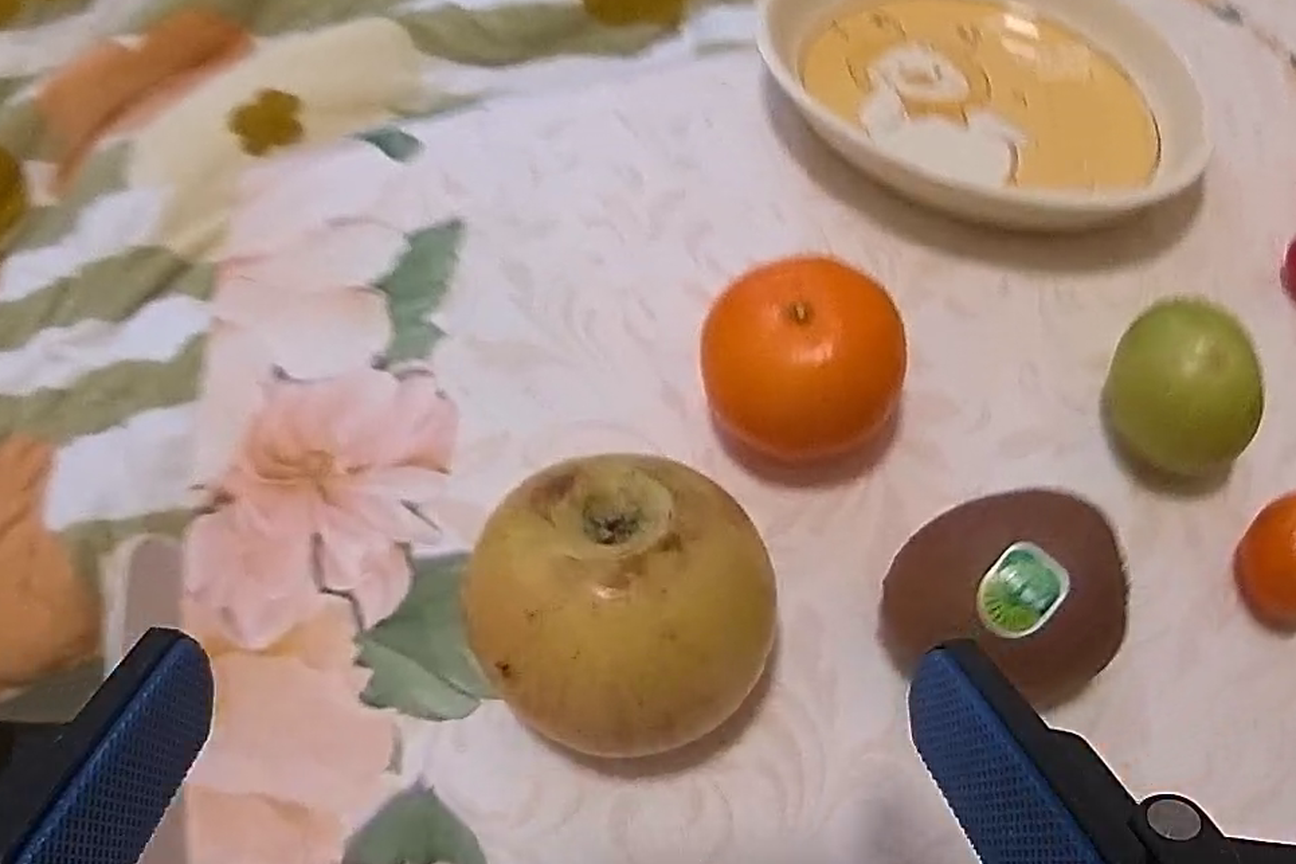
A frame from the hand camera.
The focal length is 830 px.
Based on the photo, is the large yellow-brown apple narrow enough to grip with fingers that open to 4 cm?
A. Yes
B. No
B. No
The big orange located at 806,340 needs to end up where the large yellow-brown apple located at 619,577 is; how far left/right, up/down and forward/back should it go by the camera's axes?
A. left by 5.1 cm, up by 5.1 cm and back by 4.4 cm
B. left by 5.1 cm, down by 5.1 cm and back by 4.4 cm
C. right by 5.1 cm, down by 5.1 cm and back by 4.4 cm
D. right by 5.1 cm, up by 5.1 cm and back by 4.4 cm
B. left by 5.1 cm, down by 5.1 cm and back by 4.4 cm
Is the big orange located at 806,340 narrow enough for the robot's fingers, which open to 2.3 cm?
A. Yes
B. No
B. No
